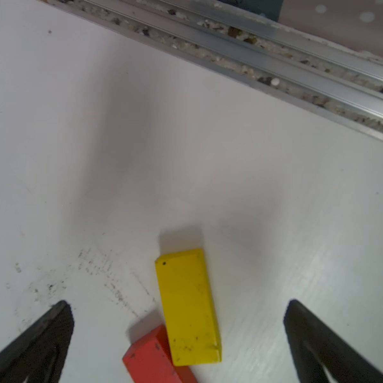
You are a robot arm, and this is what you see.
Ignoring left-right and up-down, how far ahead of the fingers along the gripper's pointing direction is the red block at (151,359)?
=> 0.013 metres
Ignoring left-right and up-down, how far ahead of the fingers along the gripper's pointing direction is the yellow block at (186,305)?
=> 0.025 metres
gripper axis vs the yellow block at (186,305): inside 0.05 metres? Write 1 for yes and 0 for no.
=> 1
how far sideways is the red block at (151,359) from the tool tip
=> 0.017 metres left
